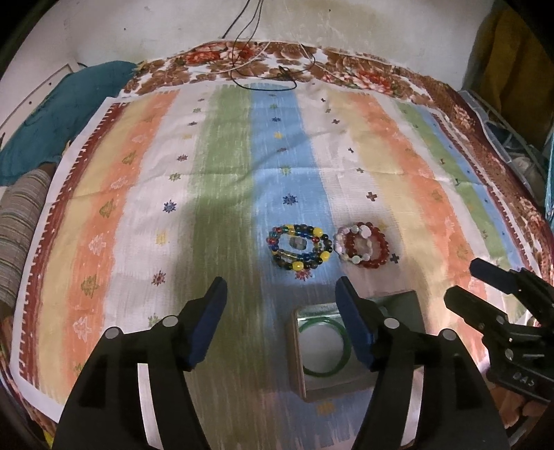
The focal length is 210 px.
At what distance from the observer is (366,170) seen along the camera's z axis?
373 millimetres

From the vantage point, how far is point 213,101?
1.508 ft

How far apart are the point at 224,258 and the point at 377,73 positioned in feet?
3.04

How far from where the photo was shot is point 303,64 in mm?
618

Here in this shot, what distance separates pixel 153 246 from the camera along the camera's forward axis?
0.26 m

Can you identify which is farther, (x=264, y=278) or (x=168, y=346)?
(x=264, y=278)

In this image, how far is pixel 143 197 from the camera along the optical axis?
297mm

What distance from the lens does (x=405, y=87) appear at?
2.126ft

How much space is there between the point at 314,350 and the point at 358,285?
0.10 meters

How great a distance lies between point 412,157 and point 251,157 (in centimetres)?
37.9

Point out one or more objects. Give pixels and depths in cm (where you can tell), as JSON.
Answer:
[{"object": "multicoloured bead bracelet", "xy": [300, 250]}, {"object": "red-and-white bead bracelet", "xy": [362, 249]}, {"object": "green bangle", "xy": [320, 372]}, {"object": "striped cloth", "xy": [139, 207], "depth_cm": 28.6}, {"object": "striped bolster", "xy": [17, 224]}, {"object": "teal pillow", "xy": [52, 114]}]

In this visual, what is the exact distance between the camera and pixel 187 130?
15.52 inches

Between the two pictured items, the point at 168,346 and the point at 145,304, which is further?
the point at 145,304

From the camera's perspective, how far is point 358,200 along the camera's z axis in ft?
1.10

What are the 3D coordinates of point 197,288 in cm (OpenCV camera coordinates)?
(-10.0, 7.3, 23.7)

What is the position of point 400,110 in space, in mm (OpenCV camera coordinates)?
(416, -410, 569)

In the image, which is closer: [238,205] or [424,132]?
[238,205]

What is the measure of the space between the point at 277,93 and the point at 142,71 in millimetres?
599
